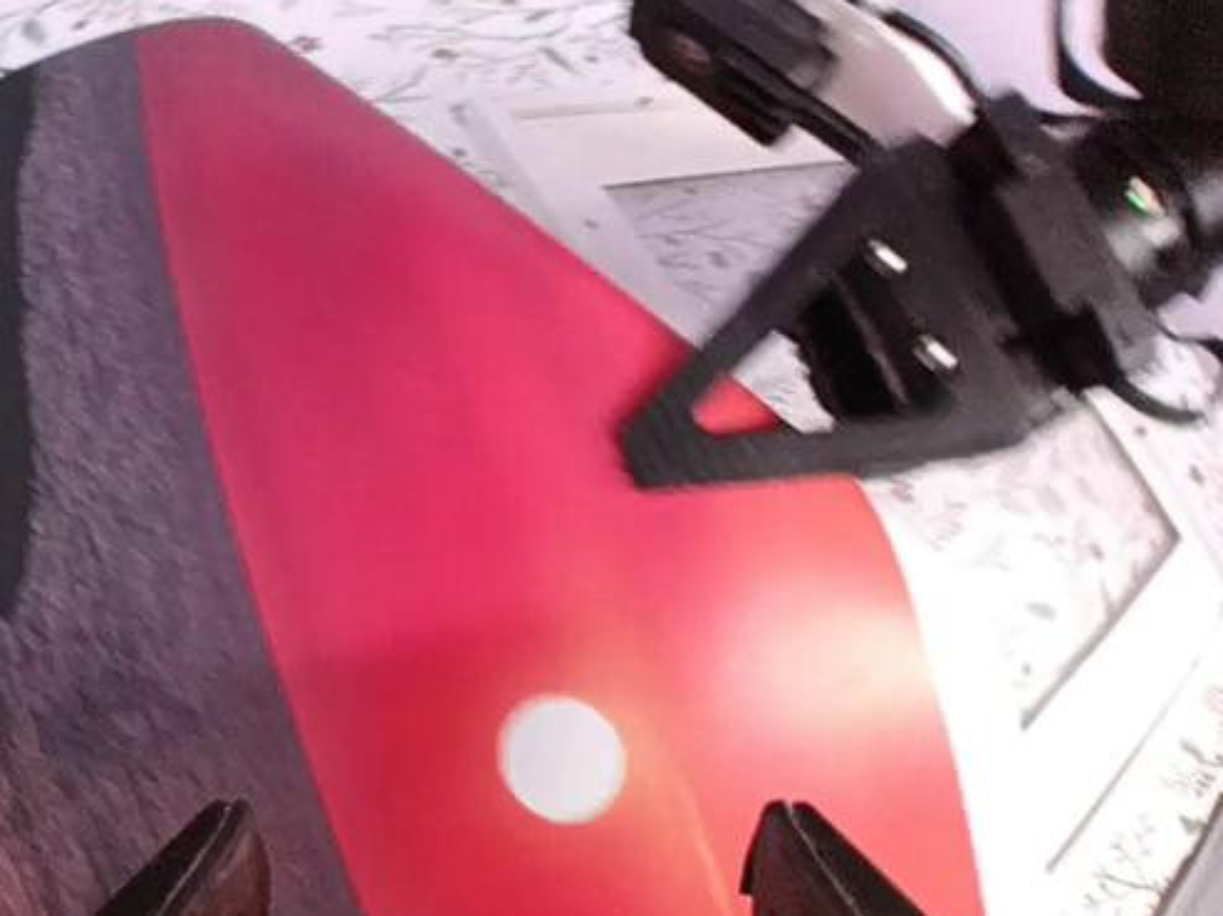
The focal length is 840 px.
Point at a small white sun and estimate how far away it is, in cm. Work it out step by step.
Location: (560, 753)
Edges: (498, 760), (625, 760)
Size in pixels = 625 - 498 = 127 px
Physical size: about 2.5 cm
Depth = focal length * physical size / size in pixels = 840 * 2.5 / 127 = 16.5 cm
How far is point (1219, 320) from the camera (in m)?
0.53
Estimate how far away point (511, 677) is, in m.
0.16
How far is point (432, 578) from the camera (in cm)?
16.2
